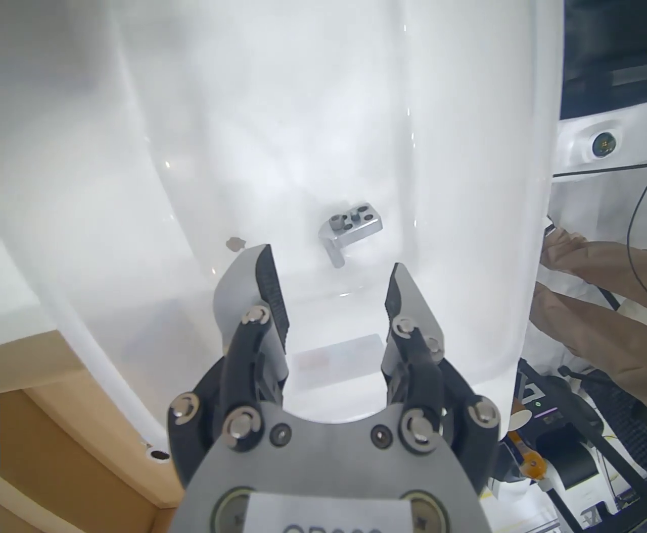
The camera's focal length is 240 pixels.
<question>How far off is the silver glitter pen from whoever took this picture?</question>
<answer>This image doesn't seem to have a silver glitter pen in it.</answer>
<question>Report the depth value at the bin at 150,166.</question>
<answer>I'd say 0.148 metres.</answer>
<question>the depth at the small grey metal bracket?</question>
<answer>Roughly 0.158 metres from the viewpoint.</answer>
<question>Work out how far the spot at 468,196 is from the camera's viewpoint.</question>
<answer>The spot at 468,196 sits about 0.184 metres away.</answer>
